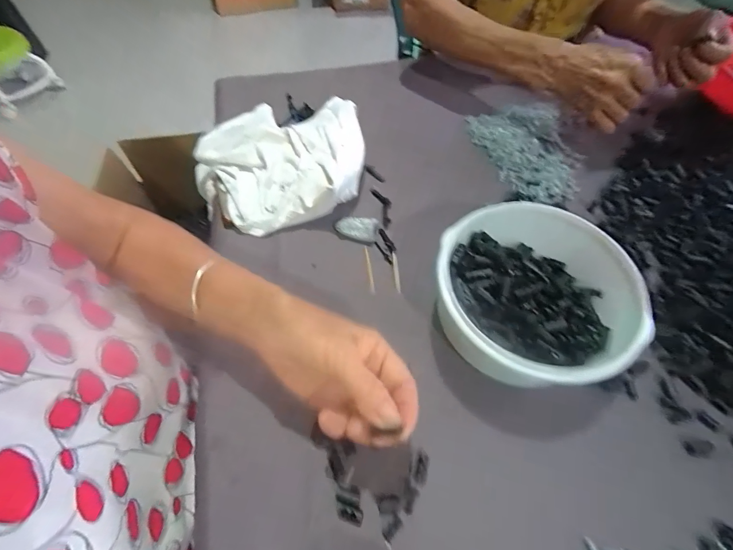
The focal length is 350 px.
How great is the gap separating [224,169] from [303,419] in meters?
0.310

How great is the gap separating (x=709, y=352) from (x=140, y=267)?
50.9 cm

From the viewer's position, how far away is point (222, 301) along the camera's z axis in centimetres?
27.3

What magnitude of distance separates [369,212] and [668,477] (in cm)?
36.5

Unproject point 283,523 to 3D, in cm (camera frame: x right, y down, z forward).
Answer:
(-6.2, 18.6, 26.0)

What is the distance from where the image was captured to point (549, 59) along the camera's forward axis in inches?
16.30

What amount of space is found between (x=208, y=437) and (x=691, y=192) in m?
0.563

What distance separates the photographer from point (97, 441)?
0.721ft

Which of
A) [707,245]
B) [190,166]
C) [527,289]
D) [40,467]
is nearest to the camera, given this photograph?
[40,467]

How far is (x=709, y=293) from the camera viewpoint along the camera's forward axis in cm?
33.6

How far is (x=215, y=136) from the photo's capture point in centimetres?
46.5

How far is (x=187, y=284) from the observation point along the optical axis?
0.299m

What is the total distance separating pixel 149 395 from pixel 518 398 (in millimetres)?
299

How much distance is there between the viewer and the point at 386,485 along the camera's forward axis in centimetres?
27.3

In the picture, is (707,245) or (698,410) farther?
(707,245)

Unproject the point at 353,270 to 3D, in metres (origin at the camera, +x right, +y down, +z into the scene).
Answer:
(-0.015, -0.005, 0.380)

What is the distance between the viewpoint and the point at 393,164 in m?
0.475

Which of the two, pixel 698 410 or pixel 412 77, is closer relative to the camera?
pixel 698 410

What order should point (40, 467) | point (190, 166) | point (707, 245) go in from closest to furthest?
1. point (40, 467)
2. point (707, 245)
3. point (190, 166)

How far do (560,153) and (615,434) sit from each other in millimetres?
346

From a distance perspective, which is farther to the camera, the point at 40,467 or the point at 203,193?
the point at 203,193

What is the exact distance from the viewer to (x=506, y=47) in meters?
0.446

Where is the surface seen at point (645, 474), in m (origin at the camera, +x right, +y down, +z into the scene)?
(0.222, 0.159, 0.277)
